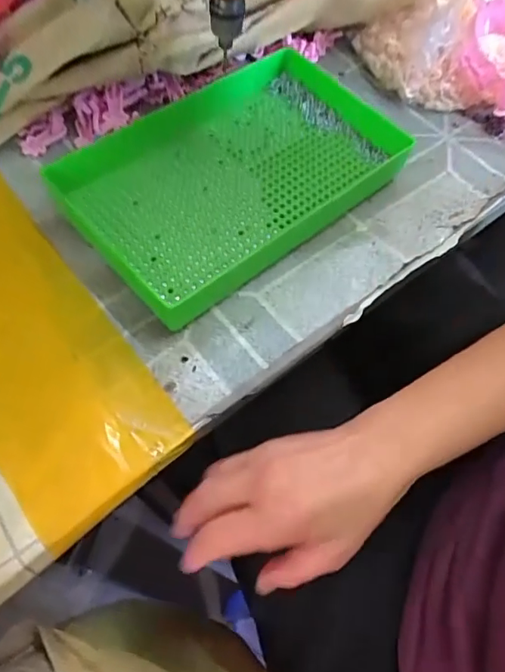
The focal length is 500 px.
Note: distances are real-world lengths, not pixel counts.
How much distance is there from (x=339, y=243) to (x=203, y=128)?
0.143 meters

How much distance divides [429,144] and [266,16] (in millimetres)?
171

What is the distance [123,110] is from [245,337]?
22.1cm

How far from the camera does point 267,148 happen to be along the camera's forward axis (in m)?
0.402

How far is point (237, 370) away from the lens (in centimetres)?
32.2

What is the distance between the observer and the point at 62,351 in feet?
1.041

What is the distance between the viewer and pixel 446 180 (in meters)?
0.418

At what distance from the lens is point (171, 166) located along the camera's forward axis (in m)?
0.383

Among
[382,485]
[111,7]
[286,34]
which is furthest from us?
[286,34]

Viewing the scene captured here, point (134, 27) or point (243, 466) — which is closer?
point (243, 466)

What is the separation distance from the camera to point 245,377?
320 mm

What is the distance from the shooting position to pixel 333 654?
0.342 metres

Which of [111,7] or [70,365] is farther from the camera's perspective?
[111,7]

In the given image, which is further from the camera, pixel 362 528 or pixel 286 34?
pixel 286 34

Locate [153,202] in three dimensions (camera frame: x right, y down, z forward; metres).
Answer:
(-0.073, -0.098, 0.367)

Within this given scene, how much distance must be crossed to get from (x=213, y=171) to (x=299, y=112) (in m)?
0.104

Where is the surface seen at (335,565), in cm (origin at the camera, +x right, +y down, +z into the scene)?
(5.0, 14.0, 30.5)

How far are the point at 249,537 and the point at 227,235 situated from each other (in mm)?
202

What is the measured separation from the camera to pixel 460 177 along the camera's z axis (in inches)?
16.56

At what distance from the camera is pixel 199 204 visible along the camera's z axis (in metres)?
0.369

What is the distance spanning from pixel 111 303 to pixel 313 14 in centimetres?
30.4

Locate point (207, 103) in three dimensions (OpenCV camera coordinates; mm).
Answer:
(-36, -185, 398)

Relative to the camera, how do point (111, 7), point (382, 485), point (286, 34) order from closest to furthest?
point (382, 485), point (111, 7), point (286, 34)
